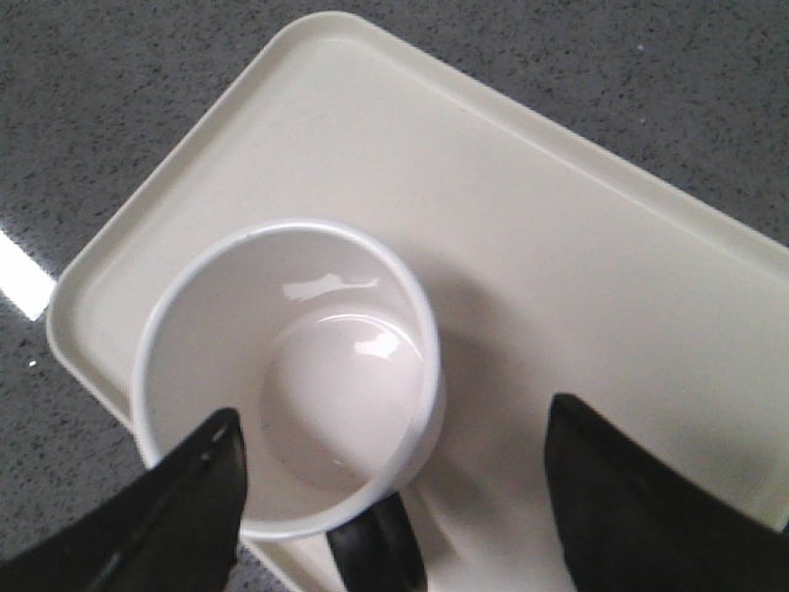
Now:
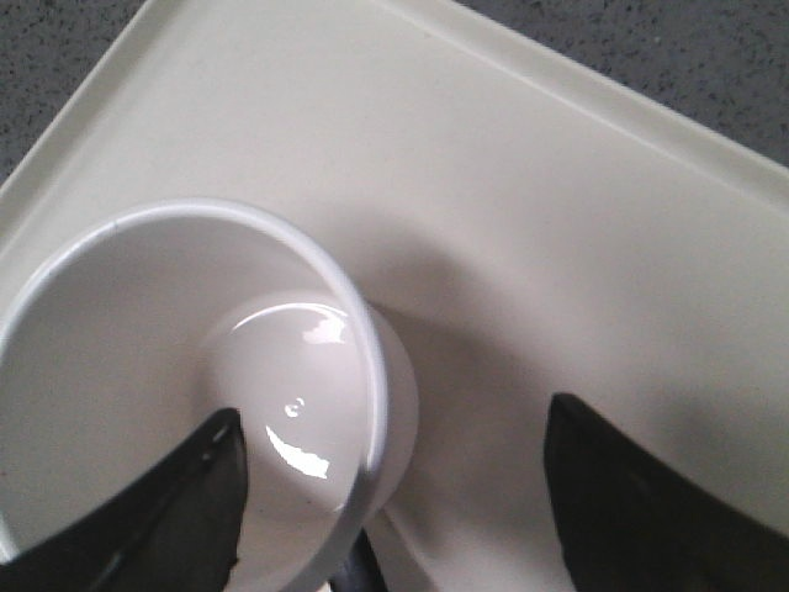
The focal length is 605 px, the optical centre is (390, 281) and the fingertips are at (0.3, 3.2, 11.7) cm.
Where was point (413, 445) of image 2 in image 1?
[439, 433]
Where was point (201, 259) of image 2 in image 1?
[297, 265]
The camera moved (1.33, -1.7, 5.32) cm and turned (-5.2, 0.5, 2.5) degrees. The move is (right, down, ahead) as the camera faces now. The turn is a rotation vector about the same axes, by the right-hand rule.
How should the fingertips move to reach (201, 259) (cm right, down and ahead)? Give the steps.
In image 1: (297, 265)
Lens distortion: small
Corrected for the turn = (297, 265) rotated by (5.2, -0.5, -2.5) degrees = (289, 214)
Disparity in x = 289 - 201 = 88 px
Pixels from centre = 289 - 390 = -101 px
Depth = (focal length * move right - pixels from centre * move ahead) / disparity = (605 * 1.33 - (-101) * 5.32) / 88 = (804.65 - (-537.32)) / 88 = 1341.97 / 88 = 15.2 cm
Right of the camera = (x - centre x) * depth / focal length = (201 - 390) * 15.2 / 605 = -4.7 cm
Down from the camera = (y - centre y) * depth / focal length = (259 - 281) * 15.2 / 605 = -0.6 cm
Offset = (right, down, depth) - fingertips = (-4.7, -0.6, 15.2) - (0.3, 3.2, 11.7) = (-5.0, -3.8, 3.5) cm
If I closed now, would that point be between the fingertips? no
